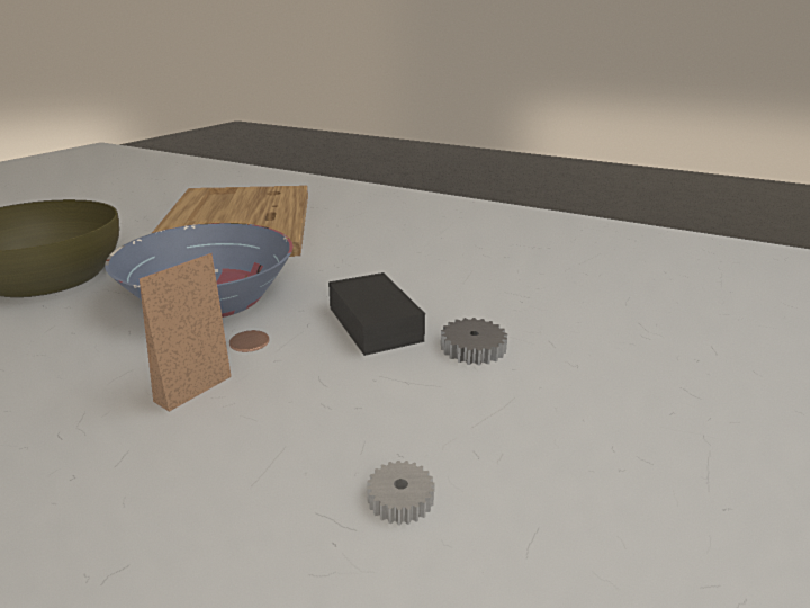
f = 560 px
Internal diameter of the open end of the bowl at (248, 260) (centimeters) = 12.8 cm
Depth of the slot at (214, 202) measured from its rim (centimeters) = 0.7 cm
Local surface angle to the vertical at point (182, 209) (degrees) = 90 degrees
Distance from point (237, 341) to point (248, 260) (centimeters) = 11.6 cm
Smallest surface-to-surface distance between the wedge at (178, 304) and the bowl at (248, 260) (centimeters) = 4.5 cm
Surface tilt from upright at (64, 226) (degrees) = 24 degrees
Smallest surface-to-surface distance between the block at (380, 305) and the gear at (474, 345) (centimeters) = 1.1 cm
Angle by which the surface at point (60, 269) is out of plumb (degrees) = 23 degrees
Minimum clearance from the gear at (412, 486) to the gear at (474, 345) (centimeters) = 10.3 cm
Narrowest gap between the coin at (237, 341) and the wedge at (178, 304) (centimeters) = 2.1 cm
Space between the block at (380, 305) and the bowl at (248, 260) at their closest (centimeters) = 3.4 cm
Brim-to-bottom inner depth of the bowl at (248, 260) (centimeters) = 3.4 cm
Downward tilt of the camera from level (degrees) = 27 degrees
